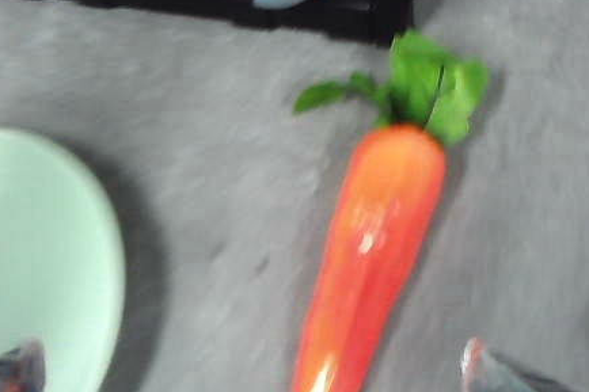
1. How far into the scene is the carrot at <364, 289>, counting from the camera?
24.0 cm
2. Is the carrot at <364, 289> further left than the gripper is?
no
